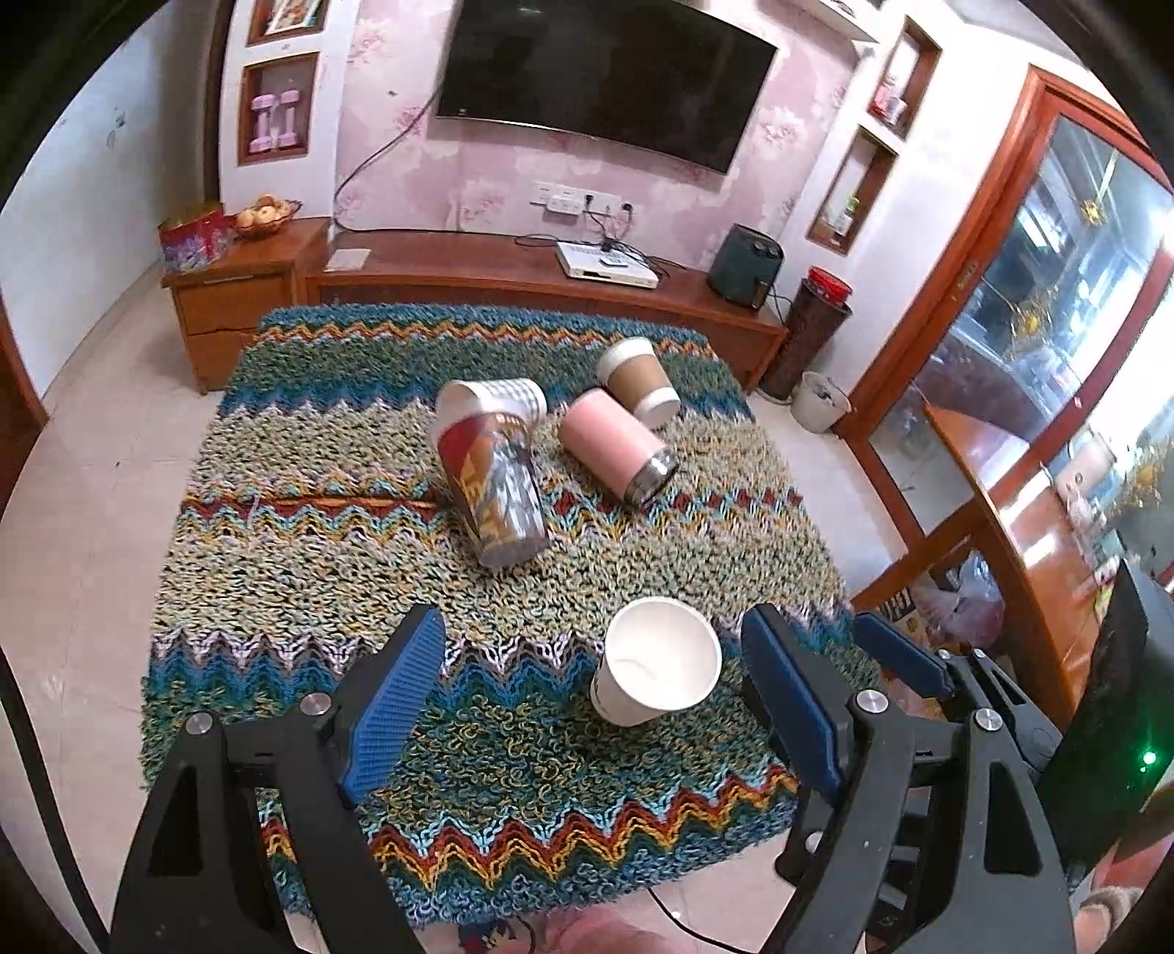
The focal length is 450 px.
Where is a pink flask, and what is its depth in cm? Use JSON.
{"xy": [617, 448], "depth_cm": 40.6}
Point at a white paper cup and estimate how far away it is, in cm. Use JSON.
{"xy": [657, 661], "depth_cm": 27.5}
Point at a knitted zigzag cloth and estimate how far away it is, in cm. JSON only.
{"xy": [309, 558], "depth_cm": 31.6}
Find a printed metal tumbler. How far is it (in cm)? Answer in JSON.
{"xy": [496, 485], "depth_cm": 33.0}
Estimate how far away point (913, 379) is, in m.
1.602
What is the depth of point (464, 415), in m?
0.354
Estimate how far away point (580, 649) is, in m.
0.337
